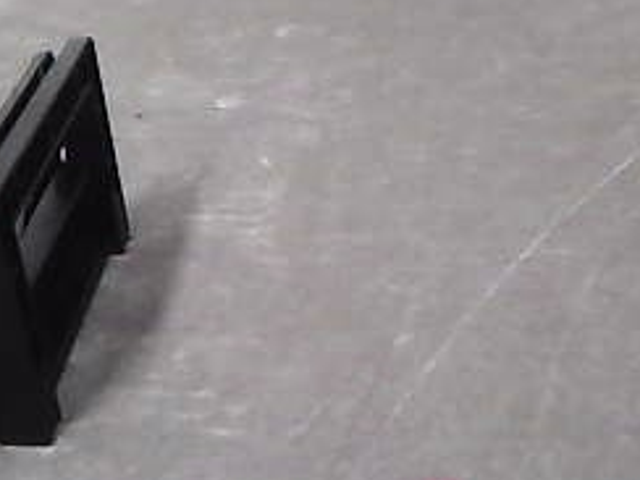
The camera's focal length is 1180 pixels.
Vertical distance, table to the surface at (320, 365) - 0 mm
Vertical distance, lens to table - 214 mm
